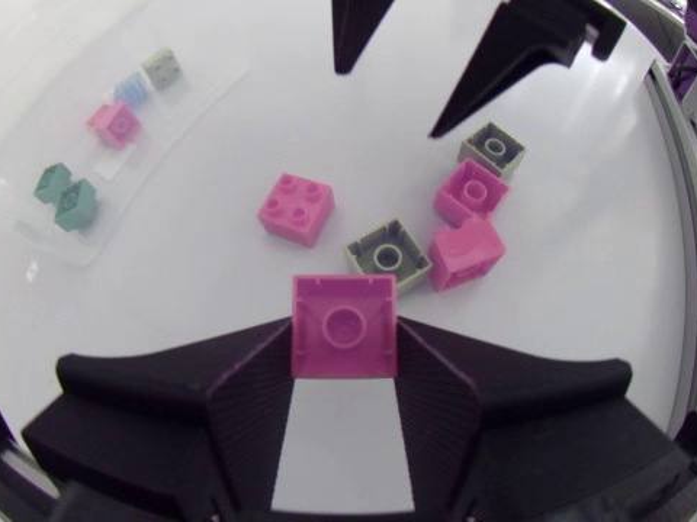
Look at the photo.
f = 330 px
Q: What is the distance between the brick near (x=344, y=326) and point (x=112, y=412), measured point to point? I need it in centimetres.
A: 7.0 cm
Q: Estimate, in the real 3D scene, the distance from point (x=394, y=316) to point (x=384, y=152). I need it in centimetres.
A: 14.0 cm
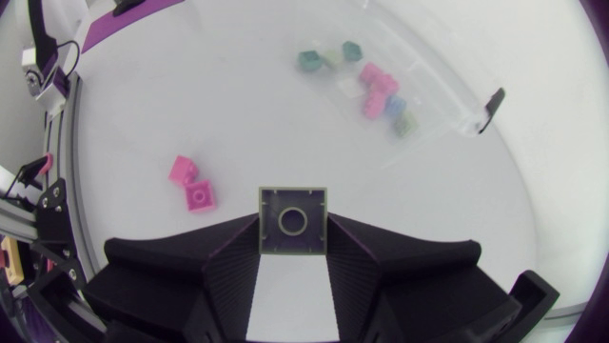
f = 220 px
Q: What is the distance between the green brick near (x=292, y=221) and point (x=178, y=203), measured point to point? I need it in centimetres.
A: 20.3 cm
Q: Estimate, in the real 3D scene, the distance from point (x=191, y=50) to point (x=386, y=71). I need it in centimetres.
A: 35.0 cm
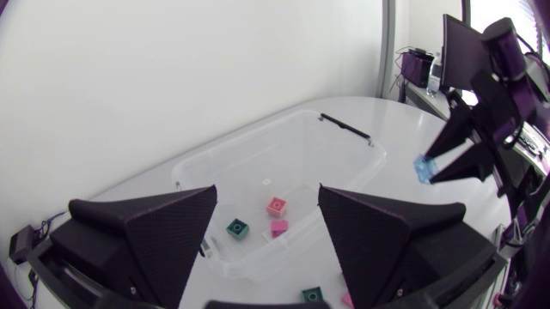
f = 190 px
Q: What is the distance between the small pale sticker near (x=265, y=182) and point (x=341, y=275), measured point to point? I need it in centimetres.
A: 23.3 cm
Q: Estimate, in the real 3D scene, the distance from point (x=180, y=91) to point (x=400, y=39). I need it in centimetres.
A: 190.5 cm
